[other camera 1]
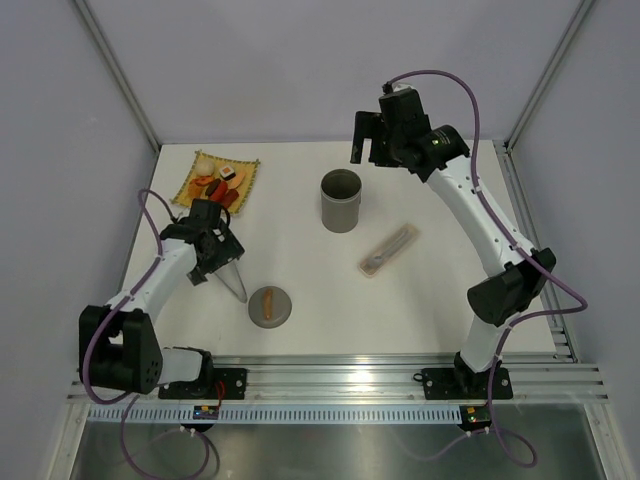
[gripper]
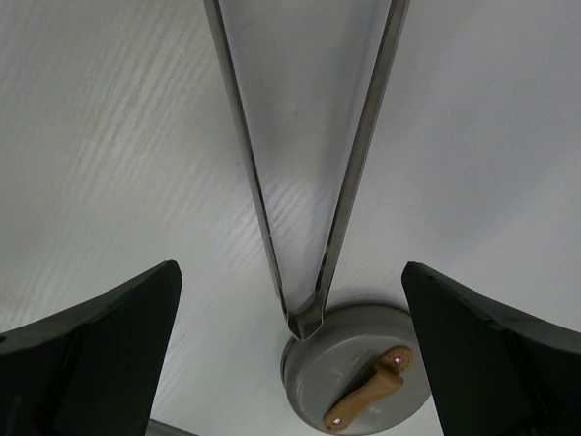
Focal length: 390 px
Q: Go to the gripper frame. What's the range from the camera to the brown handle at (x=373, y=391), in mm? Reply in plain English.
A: 238 mm from the camera.
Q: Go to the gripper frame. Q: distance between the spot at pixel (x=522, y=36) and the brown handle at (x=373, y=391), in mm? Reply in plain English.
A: Close to 217 mm.
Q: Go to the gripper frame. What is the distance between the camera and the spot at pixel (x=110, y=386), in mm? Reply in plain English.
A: Roughly 97 mm from the viewpoint.
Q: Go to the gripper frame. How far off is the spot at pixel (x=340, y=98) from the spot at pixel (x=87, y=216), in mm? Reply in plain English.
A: Around 151 mm, point to point.
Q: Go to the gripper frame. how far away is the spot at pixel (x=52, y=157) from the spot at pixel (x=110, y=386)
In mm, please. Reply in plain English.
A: My estimate is 147 mm.
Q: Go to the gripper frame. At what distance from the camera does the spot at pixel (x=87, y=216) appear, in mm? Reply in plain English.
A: Somewhere near 212 mm.
